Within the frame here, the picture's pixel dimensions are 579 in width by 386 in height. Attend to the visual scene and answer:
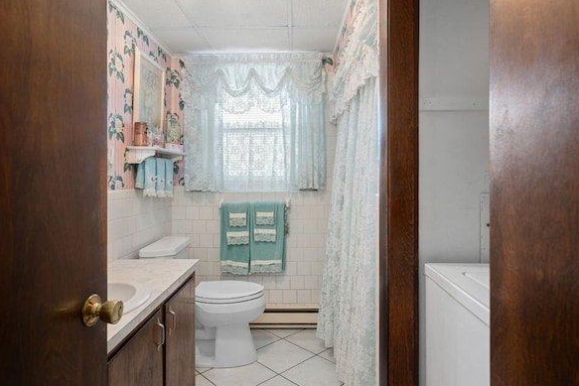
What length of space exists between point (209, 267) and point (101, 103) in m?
2.40

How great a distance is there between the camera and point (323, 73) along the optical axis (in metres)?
2.89

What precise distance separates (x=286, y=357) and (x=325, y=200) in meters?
1.28

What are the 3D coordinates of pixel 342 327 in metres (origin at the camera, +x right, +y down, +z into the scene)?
(0.31, 0.80, 1.99)

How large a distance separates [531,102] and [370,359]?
1.38 meters

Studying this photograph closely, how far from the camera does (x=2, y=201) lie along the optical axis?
491mm

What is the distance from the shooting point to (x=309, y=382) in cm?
211

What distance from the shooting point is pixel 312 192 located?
2.97 metres

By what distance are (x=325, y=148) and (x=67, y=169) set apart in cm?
244

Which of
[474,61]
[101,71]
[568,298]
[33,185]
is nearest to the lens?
[568,298]

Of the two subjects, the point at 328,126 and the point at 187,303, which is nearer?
the point at 187,303

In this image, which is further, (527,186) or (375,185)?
(375,185)

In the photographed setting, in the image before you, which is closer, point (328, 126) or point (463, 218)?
point (463, 218)

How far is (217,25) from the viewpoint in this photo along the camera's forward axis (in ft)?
7.89

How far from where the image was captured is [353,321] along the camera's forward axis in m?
1.71

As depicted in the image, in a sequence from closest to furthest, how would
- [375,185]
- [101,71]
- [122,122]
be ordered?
[101,71]
[375,185]
[122,122]

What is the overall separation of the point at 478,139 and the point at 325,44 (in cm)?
184

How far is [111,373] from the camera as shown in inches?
38.4

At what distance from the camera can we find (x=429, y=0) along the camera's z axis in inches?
48.4

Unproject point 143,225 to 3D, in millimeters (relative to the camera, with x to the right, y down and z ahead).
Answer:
(-1038, 233, 2391)

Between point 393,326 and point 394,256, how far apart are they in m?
0.25

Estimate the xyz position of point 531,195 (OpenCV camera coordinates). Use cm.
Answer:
(29, 0, 40)

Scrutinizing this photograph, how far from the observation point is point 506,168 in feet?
1.48
